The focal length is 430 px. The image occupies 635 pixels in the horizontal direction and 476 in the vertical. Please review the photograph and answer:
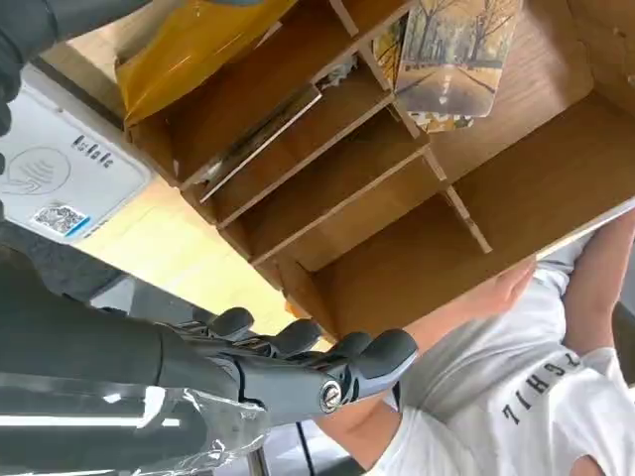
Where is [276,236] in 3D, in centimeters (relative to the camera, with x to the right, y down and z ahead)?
(-2.1, -0.1, 21.1)

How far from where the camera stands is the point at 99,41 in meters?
0.205

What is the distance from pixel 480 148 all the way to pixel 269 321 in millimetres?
301

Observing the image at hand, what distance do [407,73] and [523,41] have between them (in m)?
0.060

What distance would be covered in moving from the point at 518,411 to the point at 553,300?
24.6 centimetres

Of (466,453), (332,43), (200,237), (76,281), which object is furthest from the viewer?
(76,281)

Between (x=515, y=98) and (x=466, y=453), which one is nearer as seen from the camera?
(x=515, y=98)

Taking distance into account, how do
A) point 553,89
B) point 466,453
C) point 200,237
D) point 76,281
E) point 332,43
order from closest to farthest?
point 332,43, point 553,89, point 200,237, point 466,453, point 76,281

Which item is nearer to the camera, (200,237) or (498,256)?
(498,256)

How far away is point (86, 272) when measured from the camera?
1366 millimetres

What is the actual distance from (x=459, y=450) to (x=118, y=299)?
1218 millimetres

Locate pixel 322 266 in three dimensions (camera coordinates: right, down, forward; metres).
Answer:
(0.003, 0.018, 0.279)

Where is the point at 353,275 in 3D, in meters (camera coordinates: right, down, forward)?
(0.022, 0.023, 0.266)

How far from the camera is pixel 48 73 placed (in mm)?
203

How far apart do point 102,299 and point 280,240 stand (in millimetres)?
1452

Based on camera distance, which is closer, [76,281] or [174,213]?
[174,213]

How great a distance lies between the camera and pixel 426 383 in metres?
0.786

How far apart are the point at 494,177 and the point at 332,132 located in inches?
4.43

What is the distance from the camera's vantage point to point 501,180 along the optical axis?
24.5cm

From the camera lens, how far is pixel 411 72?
220 millimetres

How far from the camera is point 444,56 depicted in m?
0.218

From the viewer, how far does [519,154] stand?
247 millimetres

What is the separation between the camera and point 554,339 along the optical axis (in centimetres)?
82.8
